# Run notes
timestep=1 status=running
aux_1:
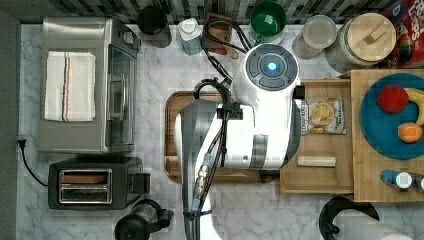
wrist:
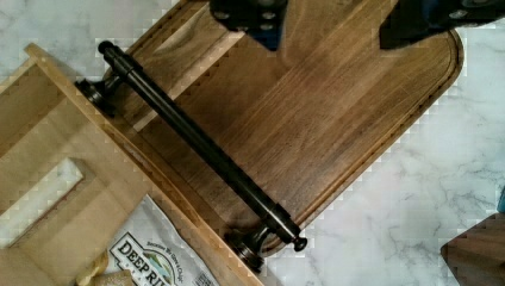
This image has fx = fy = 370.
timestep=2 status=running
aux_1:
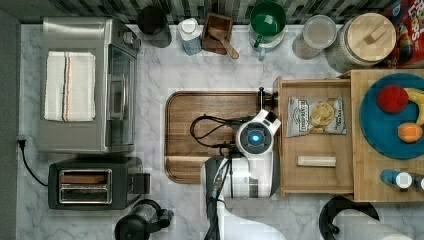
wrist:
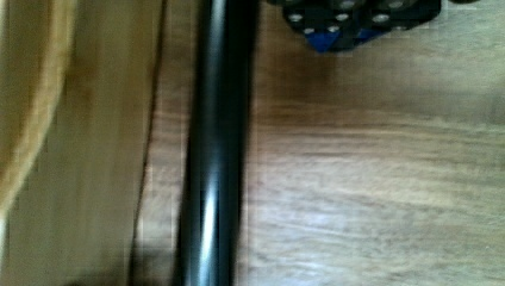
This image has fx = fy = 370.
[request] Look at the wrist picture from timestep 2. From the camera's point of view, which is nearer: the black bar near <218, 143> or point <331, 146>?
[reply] The black bar near <218, 143>.
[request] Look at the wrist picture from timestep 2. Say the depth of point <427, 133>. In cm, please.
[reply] 18.5cm.
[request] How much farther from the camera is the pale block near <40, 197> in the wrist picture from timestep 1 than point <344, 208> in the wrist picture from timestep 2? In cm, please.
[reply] 21.0cm.
